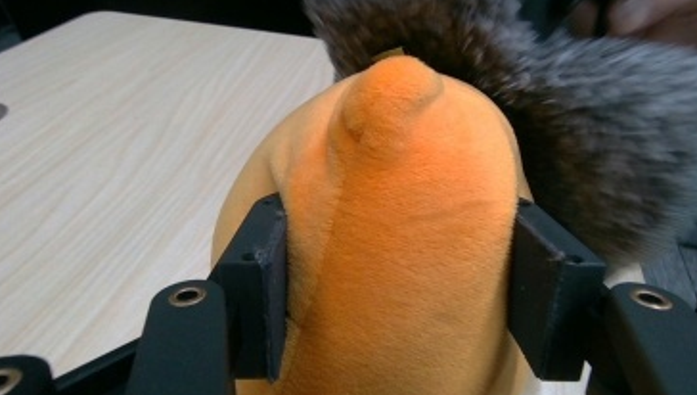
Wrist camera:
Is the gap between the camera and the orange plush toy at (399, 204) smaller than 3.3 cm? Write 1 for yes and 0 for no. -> 0
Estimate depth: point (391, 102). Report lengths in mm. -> 79 mm.
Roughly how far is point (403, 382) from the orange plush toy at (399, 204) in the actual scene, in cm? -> 3.4 cm.
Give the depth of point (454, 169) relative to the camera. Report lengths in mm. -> 82 mm.
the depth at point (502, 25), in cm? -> 11.1 cm.
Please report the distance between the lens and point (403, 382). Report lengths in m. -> 0.079 m.
